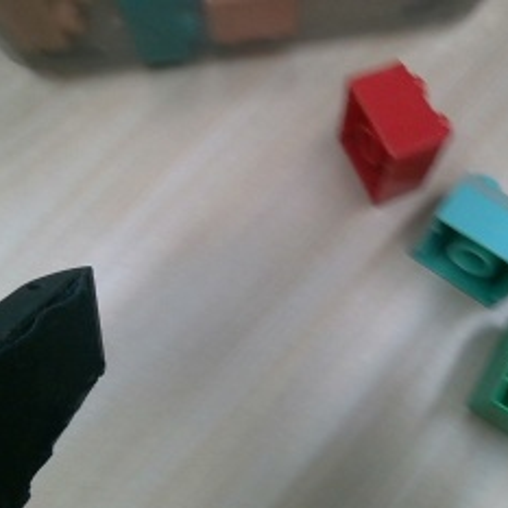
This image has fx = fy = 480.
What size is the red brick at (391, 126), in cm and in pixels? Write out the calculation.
Physical span ≈ 4.0 cm
Edge pixels: (363, 72), (421, 182)
Span in the image = sqrt((421 - 363)^2 + (182 - 72)^2) = 124 px
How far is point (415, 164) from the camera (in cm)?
14.6
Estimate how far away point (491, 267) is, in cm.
13.7
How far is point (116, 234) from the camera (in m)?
0.165
